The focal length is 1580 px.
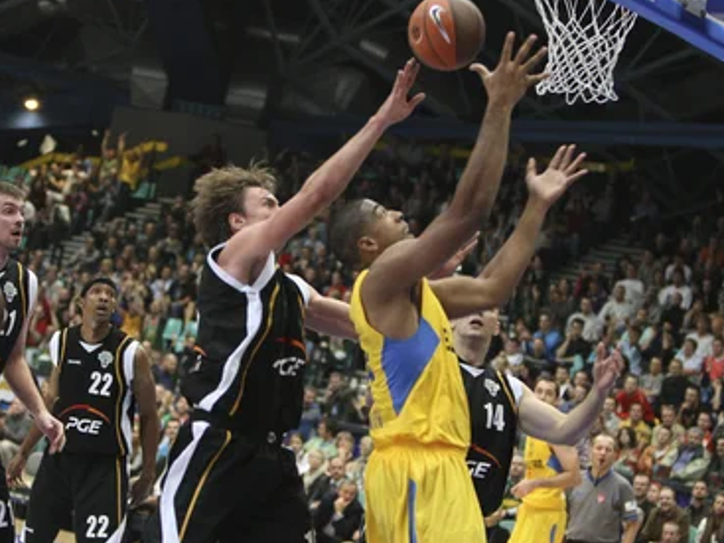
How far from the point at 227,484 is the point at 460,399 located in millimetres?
994

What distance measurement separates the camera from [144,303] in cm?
2397

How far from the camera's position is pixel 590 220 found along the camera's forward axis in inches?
1012

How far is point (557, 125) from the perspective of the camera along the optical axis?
25.5 metres

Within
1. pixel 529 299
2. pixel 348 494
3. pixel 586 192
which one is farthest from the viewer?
pixel 586 192

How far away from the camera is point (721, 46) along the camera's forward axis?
33.2ft

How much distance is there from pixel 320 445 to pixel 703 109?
1010 cm

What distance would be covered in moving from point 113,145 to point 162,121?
1.51 m

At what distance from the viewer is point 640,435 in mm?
16314

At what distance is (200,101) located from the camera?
29.4 m

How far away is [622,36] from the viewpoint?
12414mm

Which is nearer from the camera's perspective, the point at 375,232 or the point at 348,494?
the point at 375,232

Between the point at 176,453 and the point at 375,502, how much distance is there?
2.89ft

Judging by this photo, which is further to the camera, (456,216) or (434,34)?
(434,34)

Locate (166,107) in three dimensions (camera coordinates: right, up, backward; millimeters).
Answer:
(-3700, 3102, -29929)

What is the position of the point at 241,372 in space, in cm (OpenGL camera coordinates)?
(-47, -40, -624)

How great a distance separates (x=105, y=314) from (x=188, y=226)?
60.2 ft

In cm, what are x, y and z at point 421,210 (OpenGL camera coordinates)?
(99, 102, -2644)

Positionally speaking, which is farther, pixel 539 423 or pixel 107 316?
pixel 107 316

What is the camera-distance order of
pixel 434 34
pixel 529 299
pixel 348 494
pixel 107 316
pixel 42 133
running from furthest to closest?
pixel 42 133 > pixel 529 299 > pixel 348 494 > pixel 107 316 > pixel 434 34

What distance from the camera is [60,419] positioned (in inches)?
347

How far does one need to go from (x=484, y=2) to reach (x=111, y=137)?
28.2 feet

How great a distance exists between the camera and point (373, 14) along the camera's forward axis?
28.4 metres
